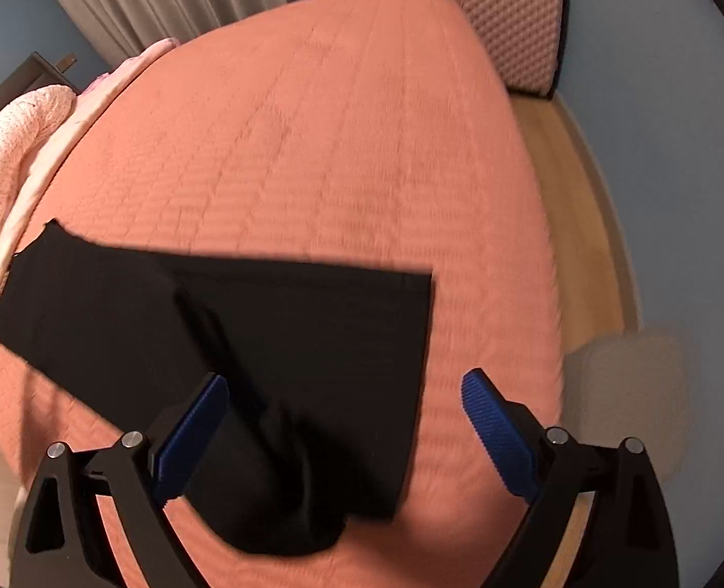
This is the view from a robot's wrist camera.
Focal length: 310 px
Input: Estimate the distance from the camera to the spot at pixel (404, 355). Report lengths in centimetres.
Output: Its depth is about 17.9 cm.
Input: The spot at pixel (404, 355) and the spot at pixel (393, 233): distance (centimetres)?
Output: They're about 8.7 cm apart.
Input: What's nearer the camera in this picture, the spot at pixel (393, 233) or the spot at pixel (527, 281)?
Output: The spot at pixel (527, 281) is closest.
Input: Tell me which of the spot at pixel (282, 106) and the spot at pixel (428, 208) sits nearer to the lens.
Output: I'd say the spot at pixel (428, 208).
Input: Okay, the spot at pixel (411, 461) versus the spot at pixel (164, 169): which one's closer to the camera?
Output: That would be the spot at pixel (411, 461).
Input: How far is the spot at pixel (411, 461) located from the spot at pixel (527, 281) (centimetres)?
Output: ~13.3 cm
